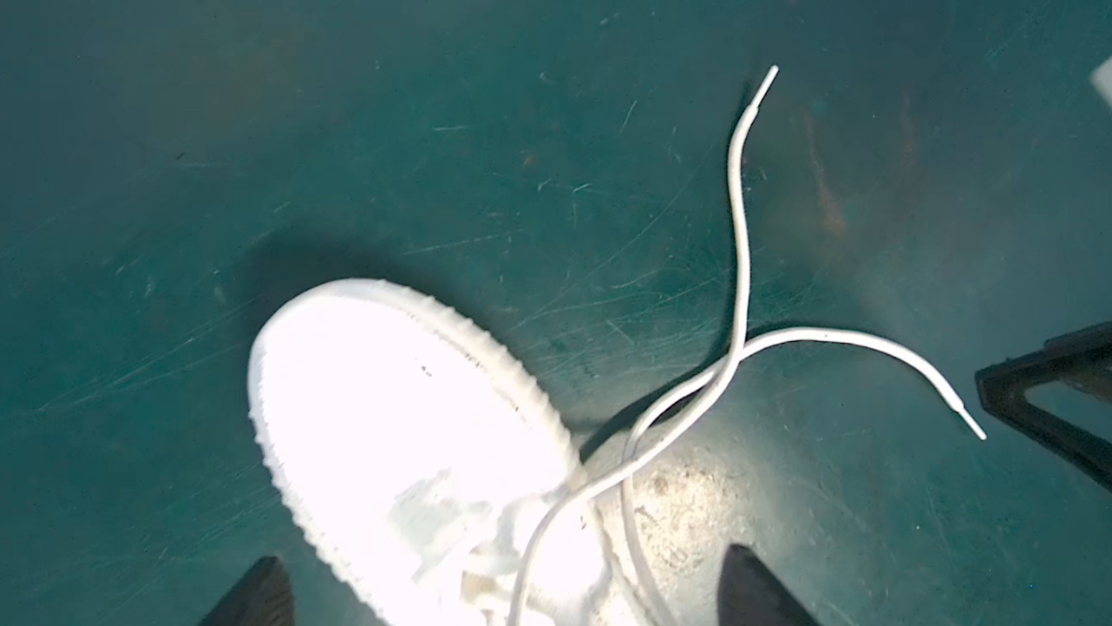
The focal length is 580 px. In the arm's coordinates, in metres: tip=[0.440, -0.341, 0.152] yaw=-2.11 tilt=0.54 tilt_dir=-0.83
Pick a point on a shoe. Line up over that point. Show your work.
Shoe: at (400, 432)
Spot straight below the gripper: (439, 411)
Offset right in the image ≈ -0.013 m
Offset up in the image ≈ -0.005 m
Image right, in the arm's axes = (cos(yaw), sin(yaw)) = (cos(-2.11), sin(-2.11)) = (-0.513, -0.858)
Image up, in the arm's axes = (-sin(yaw), cos(yaw)) = (0.858, -0.513)
Move = offset right × image right + offset up × image up = -0.013 × (-0.513, -0.858) + (-0.005) × (0.858, -0.513) = (0.002, 0.014) m
Target = tip + move = (0.440, -0.341) + (0.002, 0.014) = (0.442, -0.327) m
Distance to move = √(0.002² + 0.014²) = 0.014 m
Lined up to begin with (within 0.02 m)? 0.014 < 0.02, so yes
